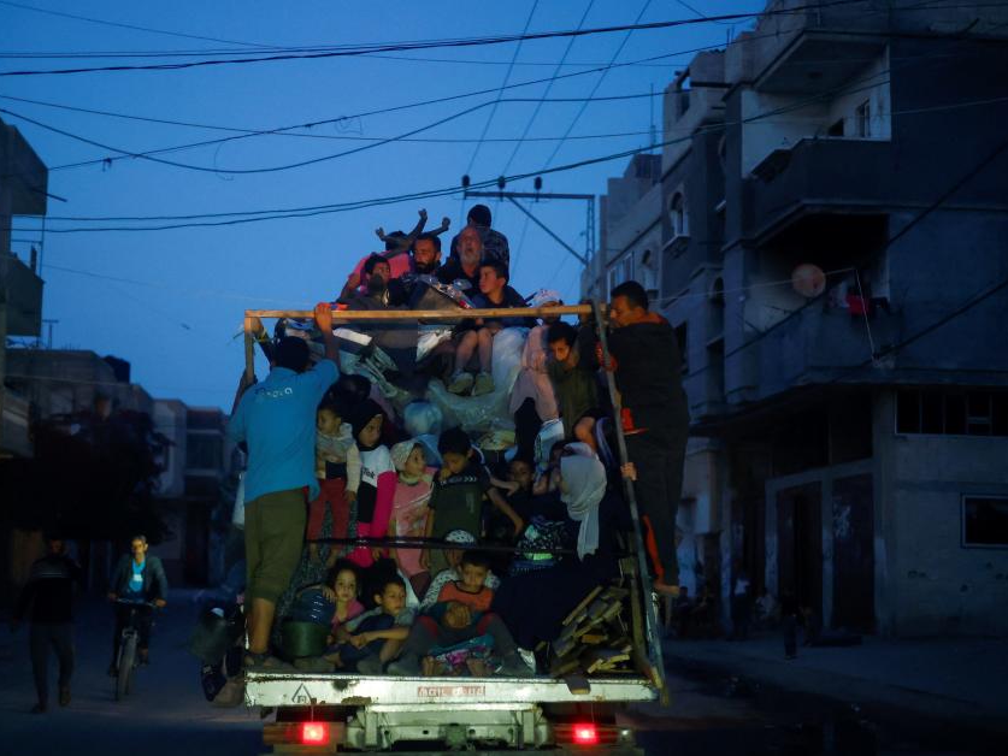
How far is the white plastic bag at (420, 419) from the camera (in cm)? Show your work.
Opposite edges: (402, 418), (443, 418)
Actual span ~ 29.7 cm
Span in the image = 443 - 402 = 41 px
Focal length ~ 1210 px
Depth = focal length * actual span / span in the image = 1210 * 29.7 / 41 = 876.5 cm
